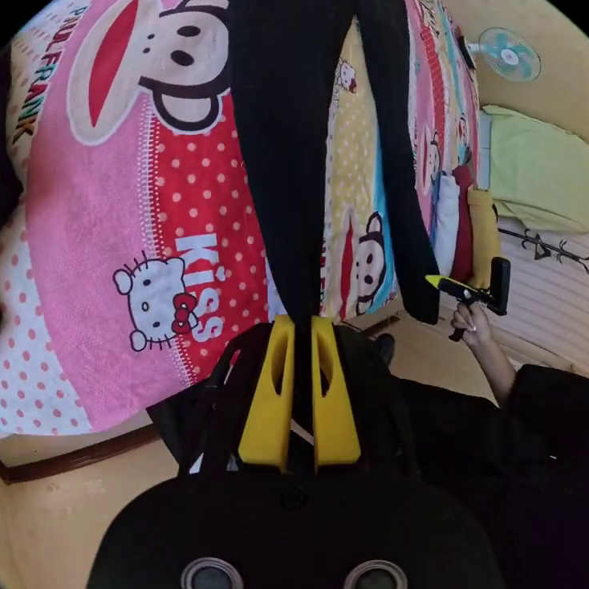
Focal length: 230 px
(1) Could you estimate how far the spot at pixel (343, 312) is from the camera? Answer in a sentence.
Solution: The distance from the camera to the spot at pixel (343, 312) is 14.6 inches.
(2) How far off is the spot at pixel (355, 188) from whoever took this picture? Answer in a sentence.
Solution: In this image, the depth of the spot at pixel (355, 188) is roughly 13.0 inches.
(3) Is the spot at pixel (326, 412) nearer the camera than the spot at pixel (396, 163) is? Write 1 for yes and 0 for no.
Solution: 1
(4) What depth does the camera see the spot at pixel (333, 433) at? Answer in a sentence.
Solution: Judging by eye, the spot at pixel (333, 433) is 2.4 inches from the camera.
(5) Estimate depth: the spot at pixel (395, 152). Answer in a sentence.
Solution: Relative to the camera, the spot at pixel (395, 152) sits at a depth of 13.4 inches.
